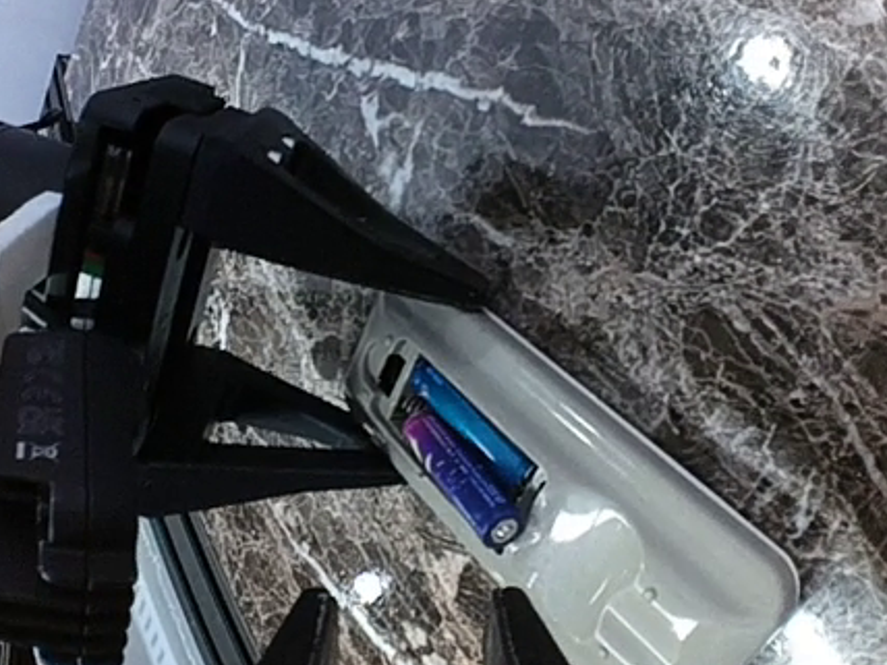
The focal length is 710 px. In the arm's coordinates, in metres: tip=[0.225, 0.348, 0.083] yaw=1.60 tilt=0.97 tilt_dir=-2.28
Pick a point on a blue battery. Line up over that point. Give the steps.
Blue battery: at (510, 469)
Going straight down, the gripper lands at: (612, 545)
Error right in the image ≈ -0.025 m
Error up in the image ≈ 0.015 m
Image right, in the arm's axes = (cos(yaw), sin(yaw)) = (cos(1.60), sin(1.60)) = (-0.029, 1.000)
Image up, in the arm's axes = (-sin(yaw), cos(yaw)) = (-1.000, -0.029)
Move = error right × image right + error up × image up = -0.025 × (-0.029, 1.000) + 0.015 × (-1.000, -0.029) = (-0.014, -0.025) m
New position = tip + move = (0.225, 0.348) + (-0.014, -0.025) = (0.211, 0.323) m
Distance to move = √((-0.014)² + (-0.025)²) = 0.029 m
Lined up before moving (within 0.02 m)? 0.029 ≥ 0.02, so no
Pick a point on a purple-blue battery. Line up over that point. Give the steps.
Purple-blue battery: at (465, 483)
Going straight down, the gripper lands at: (612, 545)
Error right in the image ≈ -0.036 m
Error up in the image ≈ 0.010 m
Image right, in the arm's axes = (cos(yaw), sin(yaw)) = (cos(1.60), sin(1.60)) = (-0.029, 1.000)
Image up, in the arm's axes = (-sin(yaw), cos(yaw)) = (-1.000, -0.029)
Move = error right × image right + error up × image up = -0.036 × (-0.029, 1.000) + 0.010 × (-1.000, -0.029) = (-0.009, -0.036) m
New position = tip + move = (0.225, 0.348) + (-0.009, -0.036) = (0.216, 0.312) m
Distance to move = √((-0.009)² + (-0.036)²) = 0.037 m
Lined up before moving (within 0.02 m)? 0.037 ≥ 0.02, so no
